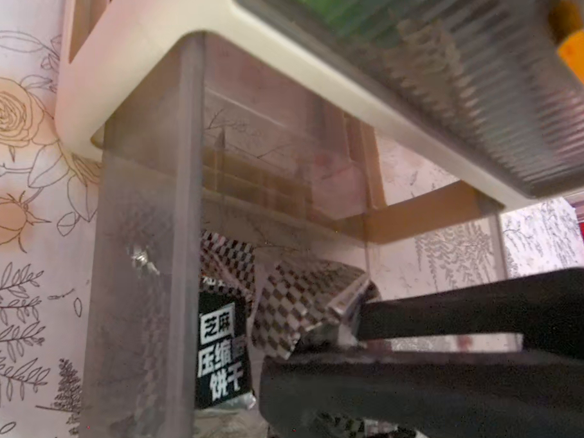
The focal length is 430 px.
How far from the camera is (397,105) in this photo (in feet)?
0.44

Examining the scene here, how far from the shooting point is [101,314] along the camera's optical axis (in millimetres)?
132

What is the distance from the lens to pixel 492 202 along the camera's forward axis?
238mm

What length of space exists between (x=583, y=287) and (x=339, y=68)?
88 mm

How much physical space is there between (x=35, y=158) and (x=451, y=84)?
13.3cm

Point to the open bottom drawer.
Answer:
[141, 307]

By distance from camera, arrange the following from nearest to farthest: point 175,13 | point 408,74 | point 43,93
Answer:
point 175,13 → point 408,74 → point 43,93

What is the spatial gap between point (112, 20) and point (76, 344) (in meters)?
0.10

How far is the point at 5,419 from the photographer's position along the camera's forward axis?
0.11 m

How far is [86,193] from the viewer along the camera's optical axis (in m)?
0.15

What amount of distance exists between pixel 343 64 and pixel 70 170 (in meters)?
0.10

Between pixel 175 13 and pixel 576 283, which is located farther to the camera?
pixel 576 283

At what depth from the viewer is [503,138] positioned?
0.541 feet

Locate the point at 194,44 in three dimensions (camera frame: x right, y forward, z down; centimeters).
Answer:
(-2.5, 10.6, -4.0)

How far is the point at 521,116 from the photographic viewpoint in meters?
0.15

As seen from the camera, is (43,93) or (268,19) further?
(43,93)

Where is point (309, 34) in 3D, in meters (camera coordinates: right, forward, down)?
(0.002, 0.108, -0.040)

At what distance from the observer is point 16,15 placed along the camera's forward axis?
15.0cm
